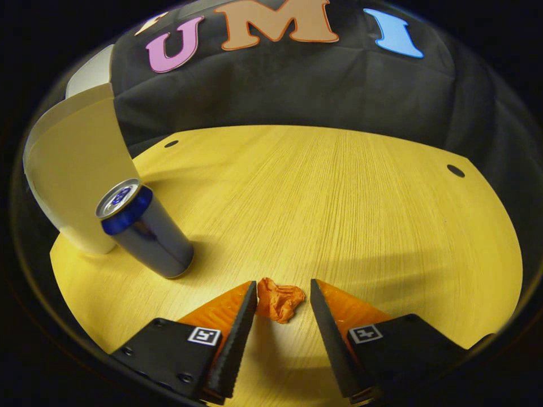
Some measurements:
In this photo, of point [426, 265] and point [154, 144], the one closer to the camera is point [426, 265].
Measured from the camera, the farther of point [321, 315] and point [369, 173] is point [369, 173].
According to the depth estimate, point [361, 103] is 0.424 meters from the camera.
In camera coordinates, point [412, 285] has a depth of 0.127 meters.
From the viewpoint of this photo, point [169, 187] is 0.302 meters away.
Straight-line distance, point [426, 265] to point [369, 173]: 0.192 meters.
